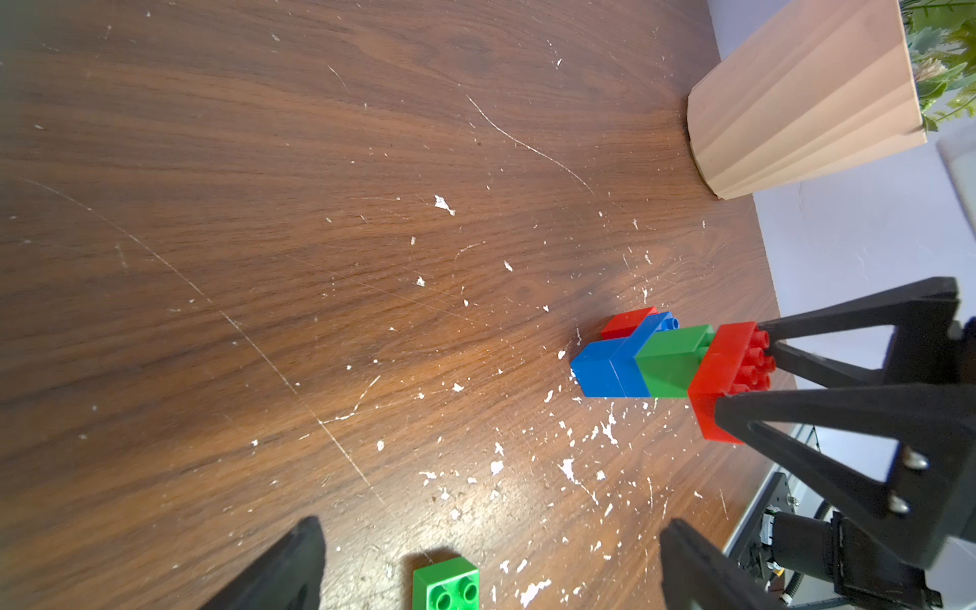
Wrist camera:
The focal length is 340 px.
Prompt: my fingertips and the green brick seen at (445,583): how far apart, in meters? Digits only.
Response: 0.117

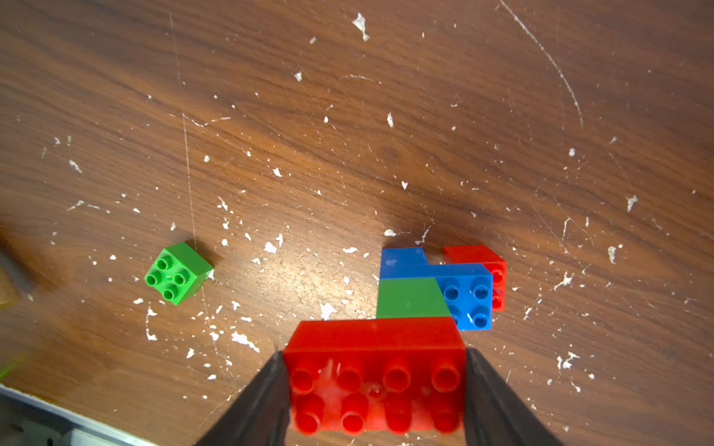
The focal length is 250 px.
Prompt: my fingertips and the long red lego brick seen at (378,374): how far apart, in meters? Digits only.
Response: 0.014

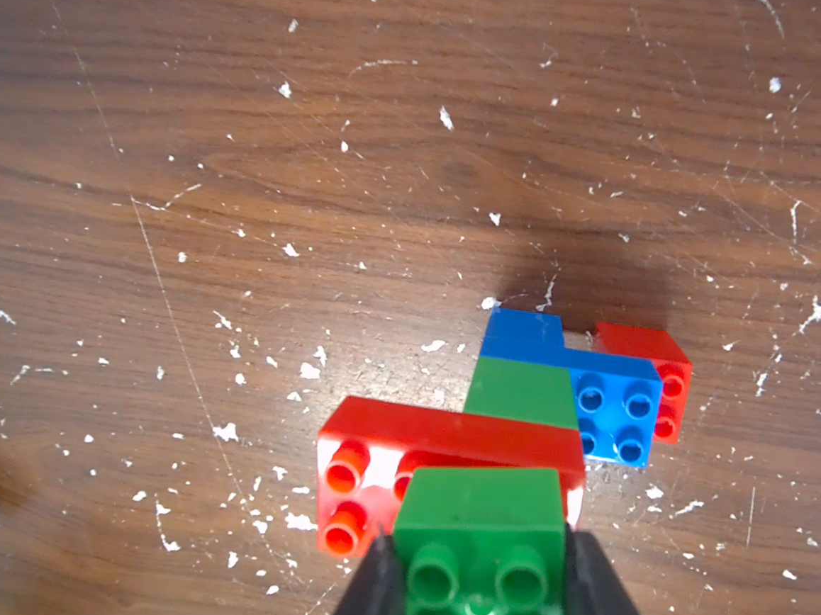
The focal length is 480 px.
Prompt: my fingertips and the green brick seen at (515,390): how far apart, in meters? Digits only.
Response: 0.055

